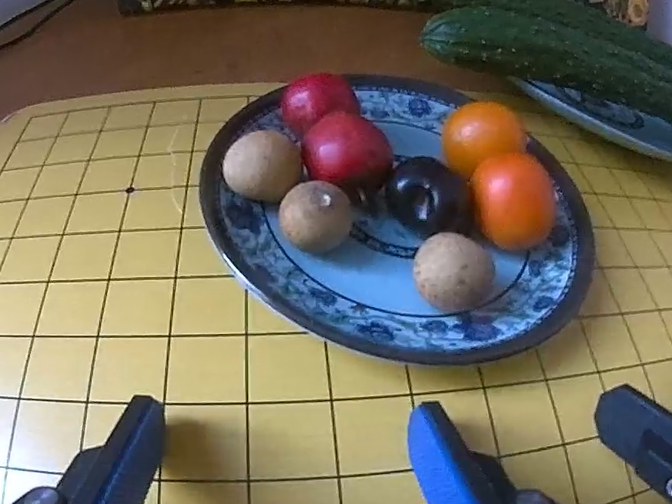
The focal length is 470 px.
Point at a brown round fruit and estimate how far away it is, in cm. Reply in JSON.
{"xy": [454, 269], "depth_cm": 12.8}
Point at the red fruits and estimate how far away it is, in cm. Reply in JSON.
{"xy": [318, 99], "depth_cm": 16.6}
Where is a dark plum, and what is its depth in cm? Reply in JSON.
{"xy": [426, 199], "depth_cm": 14.6}
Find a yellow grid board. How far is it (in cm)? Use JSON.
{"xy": [226, 375], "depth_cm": 13.3}
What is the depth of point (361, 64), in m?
0.254
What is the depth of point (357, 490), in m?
0.114
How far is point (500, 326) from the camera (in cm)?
13.4
